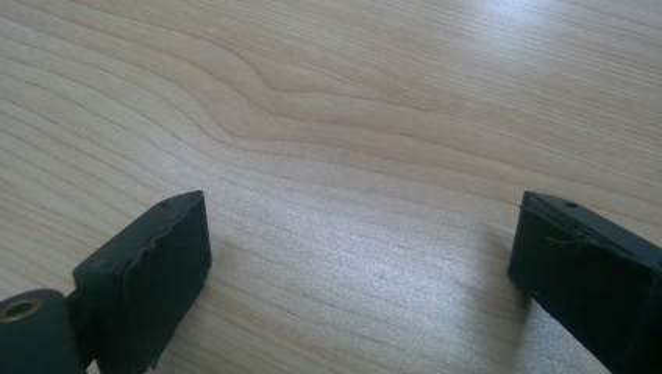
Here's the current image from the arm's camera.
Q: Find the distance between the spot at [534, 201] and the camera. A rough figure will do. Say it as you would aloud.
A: eight centimetres
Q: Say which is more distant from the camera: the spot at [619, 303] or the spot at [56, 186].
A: the spot at [56, 186]
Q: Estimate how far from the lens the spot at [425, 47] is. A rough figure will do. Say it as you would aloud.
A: fourteen centimetres
